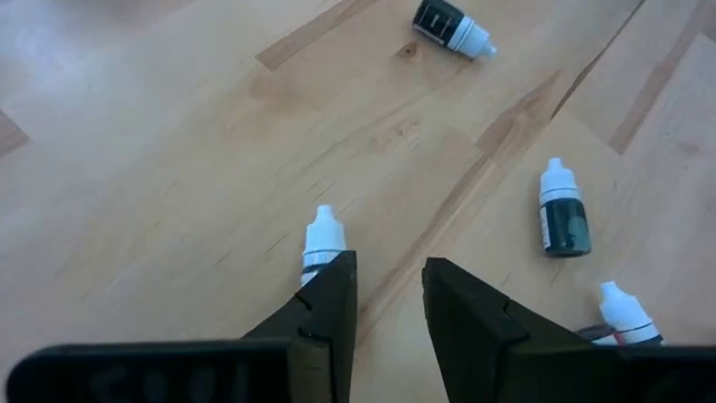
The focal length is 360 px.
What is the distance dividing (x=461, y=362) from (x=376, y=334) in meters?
0.069

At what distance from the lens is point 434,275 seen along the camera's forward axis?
9.3 cm

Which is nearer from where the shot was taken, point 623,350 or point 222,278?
point 623,350

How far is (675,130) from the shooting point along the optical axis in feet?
0.728

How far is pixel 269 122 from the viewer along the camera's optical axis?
0.549 ft

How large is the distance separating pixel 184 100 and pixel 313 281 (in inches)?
4.86

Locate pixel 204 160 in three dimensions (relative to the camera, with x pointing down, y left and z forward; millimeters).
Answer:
(-19, 67, 154)

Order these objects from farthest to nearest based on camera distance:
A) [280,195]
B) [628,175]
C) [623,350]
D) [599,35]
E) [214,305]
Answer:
1. [599,35]
2. [628,175]
3. [280,195]
4. [214,305]
5. [623,350]

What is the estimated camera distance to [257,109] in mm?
168

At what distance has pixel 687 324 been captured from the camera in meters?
0.174

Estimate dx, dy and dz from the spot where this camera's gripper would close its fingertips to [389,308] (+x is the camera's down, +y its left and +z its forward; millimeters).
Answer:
(23, -2, 38)

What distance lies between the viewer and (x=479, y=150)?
186 mm

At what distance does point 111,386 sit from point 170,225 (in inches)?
4.61

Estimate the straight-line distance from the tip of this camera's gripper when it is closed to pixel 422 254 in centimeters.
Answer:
5.2

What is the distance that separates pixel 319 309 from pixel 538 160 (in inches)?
6.48

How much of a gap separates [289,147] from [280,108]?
0.021m

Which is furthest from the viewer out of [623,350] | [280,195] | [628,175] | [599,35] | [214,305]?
[599,35]

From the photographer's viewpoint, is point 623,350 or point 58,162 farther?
point 58,162

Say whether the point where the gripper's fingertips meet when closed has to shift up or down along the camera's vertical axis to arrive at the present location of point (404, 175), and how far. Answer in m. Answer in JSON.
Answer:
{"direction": "up", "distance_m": 0.034}

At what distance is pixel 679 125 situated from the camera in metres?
0.224

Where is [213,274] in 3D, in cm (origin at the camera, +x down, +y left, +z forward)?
(2.6, 5.7, 13.9)

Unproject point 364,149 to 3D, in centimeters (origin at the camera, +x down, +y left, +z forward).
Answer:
(-2.7, -0.1, 17.2)

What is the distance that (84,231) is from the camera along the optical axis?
0.443 ft

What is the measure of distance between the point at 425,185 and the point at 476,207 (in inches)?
1.05

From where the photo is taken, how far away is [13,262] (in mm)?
127

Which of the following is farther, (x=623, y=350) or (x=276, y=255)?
(x=276, y=255)

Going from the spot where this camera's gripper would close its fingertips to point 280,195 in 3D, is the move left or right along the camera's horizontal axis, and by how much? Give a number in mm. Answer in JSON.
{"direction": "left", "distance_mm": 45}
